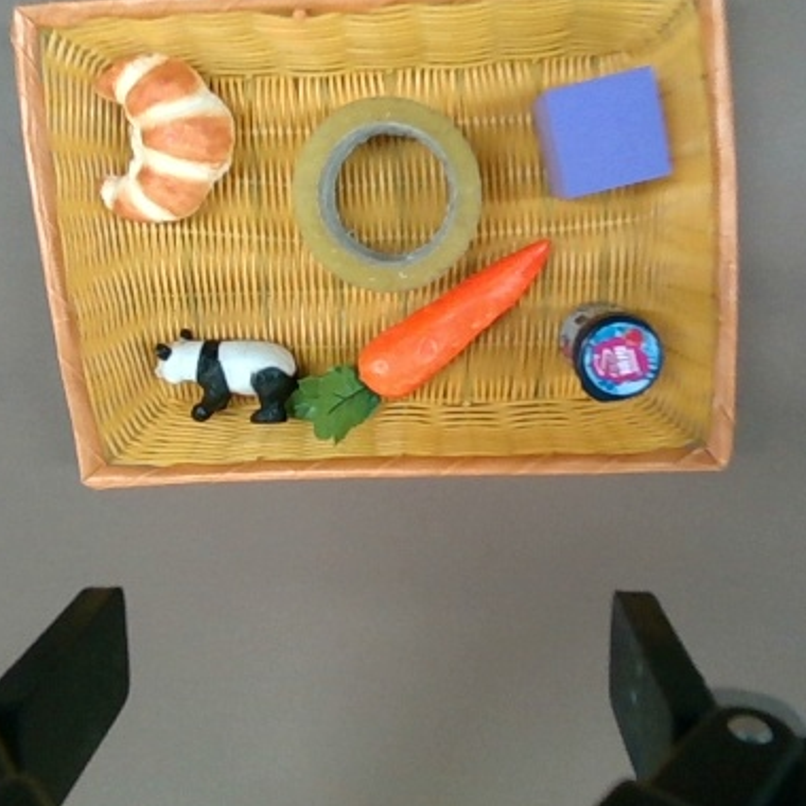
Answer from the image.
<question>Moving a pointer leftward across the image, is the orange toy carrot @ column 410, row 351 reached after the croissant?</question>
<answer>no</answer>
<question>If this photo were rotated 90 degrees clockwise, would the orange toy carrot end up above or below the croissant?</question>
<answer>below</answer>
